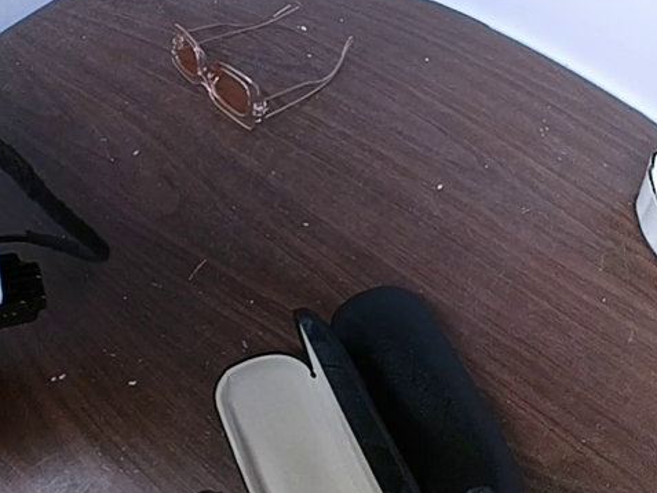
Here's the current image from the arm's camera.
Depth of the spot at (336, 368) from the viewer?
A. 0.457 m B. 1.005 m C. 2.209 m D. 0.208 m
D
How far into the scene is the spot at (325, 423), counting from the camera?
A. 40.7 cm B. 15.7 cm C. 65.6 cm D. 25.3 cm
D
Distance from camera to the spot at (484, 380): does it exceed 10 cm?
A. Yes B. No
A
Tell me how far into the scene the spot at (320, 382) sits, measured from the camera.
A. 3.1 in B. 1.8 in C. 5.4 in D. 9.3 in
D
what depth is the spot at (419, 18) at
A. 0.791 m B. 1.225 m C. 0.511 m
C
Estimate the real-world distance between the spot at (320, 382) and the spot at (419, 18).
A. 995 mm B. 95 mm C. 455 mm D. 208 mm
C
